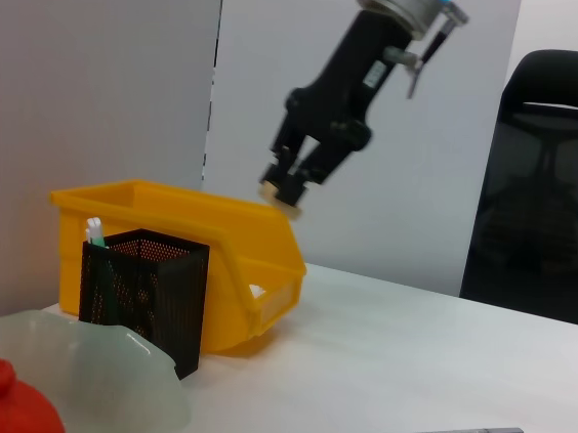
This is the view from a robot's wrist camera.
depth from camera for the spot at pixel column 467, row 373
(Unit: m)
approximately 0.595 metres

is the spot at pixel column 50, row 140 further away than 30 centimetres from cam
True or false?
true

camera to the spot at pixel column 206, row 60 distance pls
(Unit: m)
approximately 0.880 metres

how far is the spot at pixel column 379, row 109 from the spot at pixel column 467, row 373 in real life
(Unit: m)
approximately 0.402 metres

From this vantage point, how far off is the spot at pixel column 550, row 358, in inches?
approximately 25.9 inches

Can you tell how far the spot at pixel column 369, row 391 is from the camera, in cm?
approximately 52.9 centimetres

